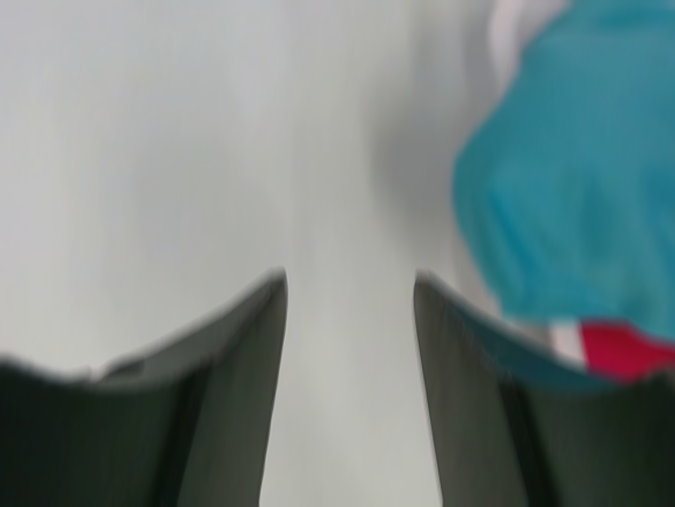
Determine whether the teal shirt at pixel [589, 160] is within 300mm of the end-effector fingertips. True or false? True.
